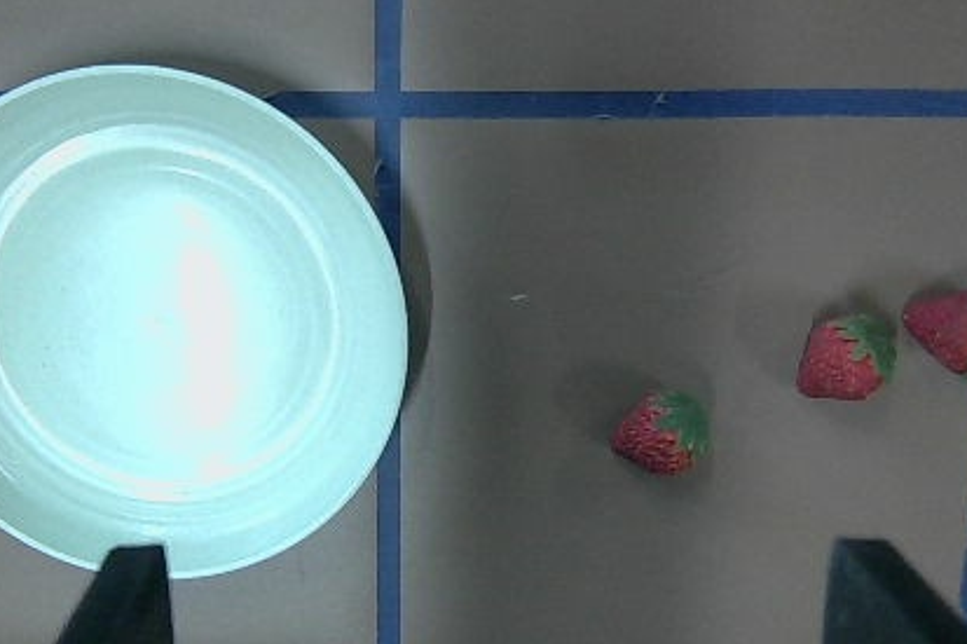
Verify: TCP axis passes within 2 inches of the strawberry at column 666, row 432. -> nope
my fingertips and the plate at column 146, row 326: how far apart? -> Approximately 11.4 inches.
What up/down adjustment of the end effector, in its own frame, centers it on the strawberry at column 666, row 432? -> Down: 2.3 inches.
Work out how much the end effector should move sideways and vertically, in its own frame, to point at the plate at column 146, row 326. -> Left: 4.8 inches; down: 1.0 inches.
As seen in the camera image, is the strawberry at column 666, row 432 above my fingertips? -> Yep.
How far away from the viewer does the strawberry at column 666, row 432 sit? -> 16.0 inches.
